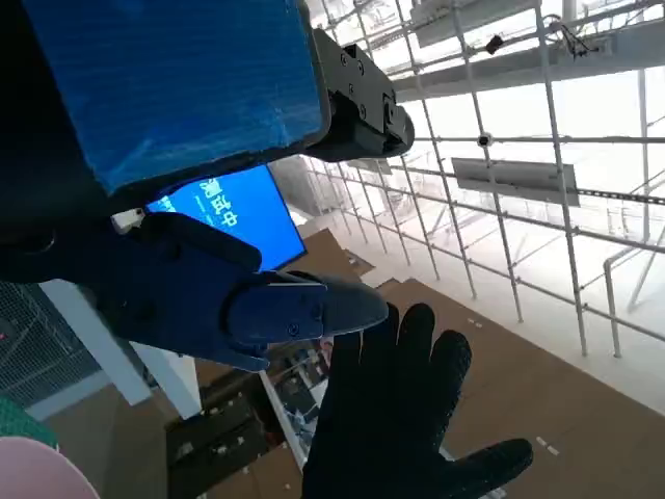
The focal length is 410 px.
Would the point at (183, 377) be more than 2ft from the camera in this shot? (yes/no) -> yes
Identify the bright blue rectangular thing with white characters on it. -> A display screen
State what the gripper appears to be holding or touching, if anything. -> Seems to touch a black-gloved hand
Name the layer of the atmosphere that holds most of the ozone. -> The stratosphere
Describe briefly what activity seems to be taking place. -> Someone reaching toward the gripper, perhaps testing it
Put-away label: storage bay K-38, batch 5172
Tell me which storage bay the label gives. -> The label gives storage bay K-38.
